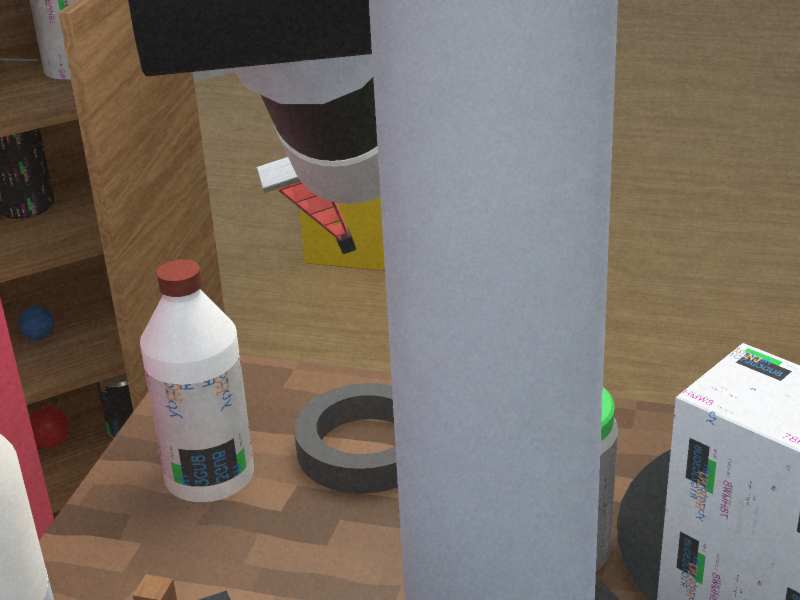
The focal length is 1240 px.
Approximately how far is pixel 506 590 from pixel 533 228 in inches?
6.07

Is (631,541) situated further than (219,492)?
No

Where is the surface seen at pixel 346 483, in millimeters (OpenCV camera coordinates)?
(-40, 138, 929)

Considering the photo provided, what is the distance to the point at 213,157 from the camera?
10.969ft

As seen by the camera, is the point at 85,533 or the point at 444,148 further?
the point at 85,533

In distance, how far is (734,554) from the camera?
0.571 meters

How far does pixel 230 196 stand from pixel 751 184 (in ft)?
4.279

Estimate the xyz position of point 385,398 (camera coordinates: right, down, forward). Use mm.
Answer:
(-12, 79, 997)

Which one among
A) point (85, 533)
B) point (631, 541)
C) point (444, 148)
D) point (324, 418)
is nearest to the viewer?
point (444, 148)

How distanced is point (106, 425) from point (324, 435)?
1.024 meters

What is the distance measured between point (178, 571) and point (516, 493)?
0.472 metres

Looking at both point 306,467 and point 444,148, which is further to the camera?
point 306,467

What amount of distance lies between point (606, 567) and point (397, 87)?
0.543 meters

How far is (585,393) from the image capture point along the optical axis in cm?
45.2

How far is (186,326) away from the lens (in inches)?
34.09

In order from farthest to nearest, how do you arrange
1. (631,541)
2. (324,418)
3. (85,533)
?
(324,418) > (85,533) > (631,541)

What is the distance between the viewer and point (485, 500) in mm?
459

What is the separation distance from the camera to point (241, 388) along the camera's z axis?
91.3 centimetres

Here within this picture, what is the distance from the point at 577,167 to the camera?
40.4 cm

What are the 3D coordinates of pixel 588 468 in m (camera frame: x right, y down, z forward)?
(0.072, 0.064, 0.473)

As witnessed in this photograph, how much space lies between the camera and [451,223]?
0.406m

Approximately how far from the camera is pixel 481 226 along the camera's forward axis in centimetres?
40.4

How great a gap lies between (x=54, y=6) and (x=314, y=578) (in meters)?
1.000
